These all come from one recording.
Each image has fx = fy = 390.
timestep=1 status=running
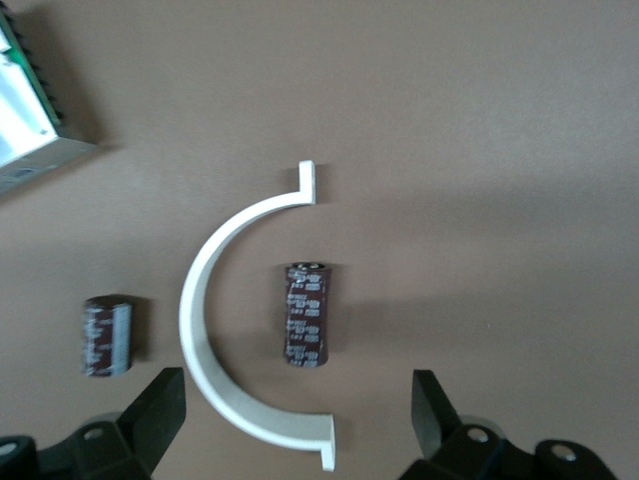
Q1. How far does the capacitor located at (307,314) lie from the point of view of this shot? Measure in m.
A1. About 0.236 m

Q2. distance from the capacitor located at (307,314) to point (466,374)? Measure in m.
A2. About 0.123 m

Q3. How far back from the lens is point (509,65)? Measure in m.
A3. About 0.240 m

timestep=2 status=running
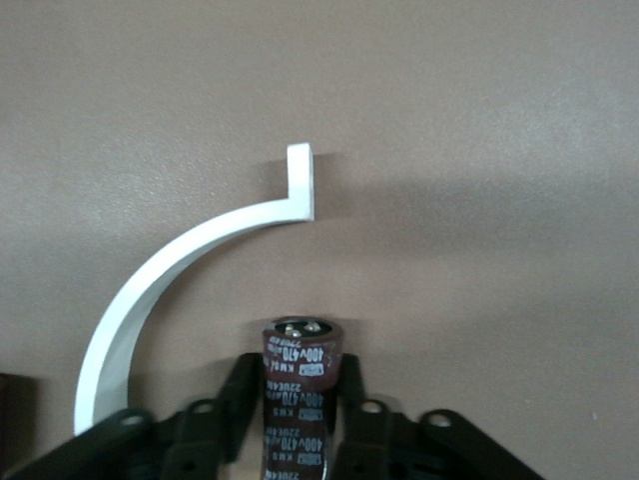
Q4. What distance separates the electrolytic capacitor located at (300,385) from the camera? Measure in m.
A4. About 0.130 m

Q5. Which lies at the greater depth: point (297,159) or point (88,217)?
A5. Point (88,217)

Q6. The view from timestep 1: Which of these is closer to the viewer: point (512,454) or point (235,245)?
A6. Point (512,454)

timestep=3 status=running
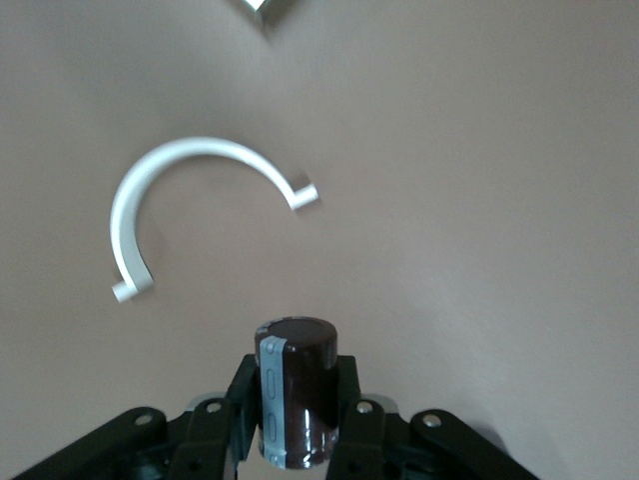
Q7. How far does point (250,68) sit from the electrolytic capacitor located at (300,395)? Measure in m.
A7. About 0.278 m

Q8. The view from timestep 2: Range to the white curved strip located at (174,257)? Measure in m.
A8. About 0.129 m

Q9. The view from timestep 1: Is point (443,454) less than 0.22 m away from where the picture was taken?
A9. Yes

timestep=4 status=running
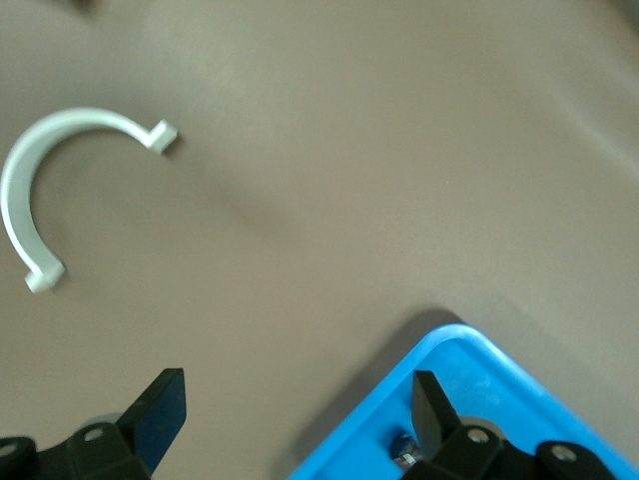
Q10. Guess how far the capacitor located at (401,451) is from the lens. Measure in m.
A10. About 0.367 m

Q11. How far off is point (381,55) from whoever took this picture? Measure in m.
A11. About 0.350 m

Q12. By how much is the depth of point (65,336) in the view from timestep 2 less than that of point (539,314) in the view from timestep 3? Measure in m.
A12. 0.210 m

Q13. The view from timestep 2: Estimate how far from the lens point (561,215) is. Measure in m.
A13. About 0.152 m

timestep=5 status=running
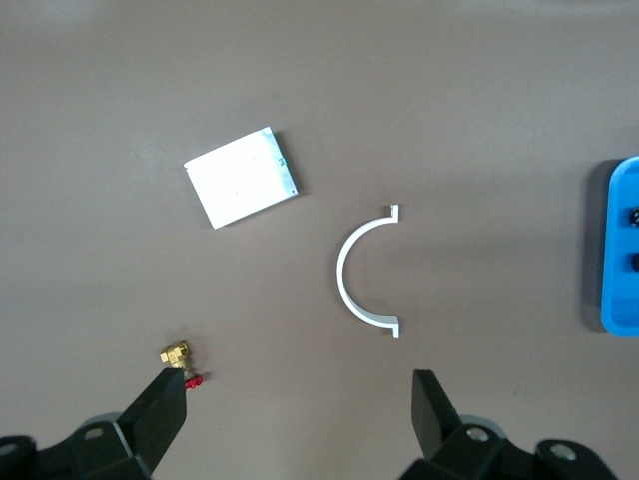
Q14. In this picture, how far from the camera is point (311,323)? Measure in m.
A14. About 0.608 m

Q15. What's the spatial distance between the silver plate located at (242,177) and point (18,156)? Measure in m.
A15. About 0.345 m

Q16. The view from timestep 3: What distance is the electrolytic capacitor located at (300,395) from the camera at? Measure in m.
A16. About 0.130 m

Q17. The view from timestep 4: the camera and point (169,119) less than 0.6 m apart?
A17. Yes

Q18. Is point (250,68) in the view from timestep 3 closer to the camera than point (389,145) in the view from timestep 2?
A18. No

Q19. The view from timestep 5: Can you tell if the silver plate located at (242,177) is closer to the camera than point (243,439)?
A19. Yes

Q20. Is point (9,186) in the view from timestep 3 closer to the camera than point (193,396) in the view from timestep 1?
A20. No

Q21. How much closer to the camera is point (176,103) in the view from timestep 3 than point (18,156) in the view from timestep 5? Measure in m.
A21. 0.245 m

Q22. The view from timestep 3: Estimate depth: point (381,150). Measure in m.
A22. About 0.334 m

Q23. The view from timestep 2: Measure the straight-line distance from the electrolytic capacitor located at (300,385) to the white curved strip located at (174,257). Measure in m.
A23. About 0.060 m

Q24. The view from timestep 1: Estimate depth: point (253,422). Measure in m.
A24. About 0.251 m

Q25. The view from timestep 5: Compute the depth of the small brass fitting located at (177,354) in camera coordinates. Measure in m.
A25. About 0.598 m

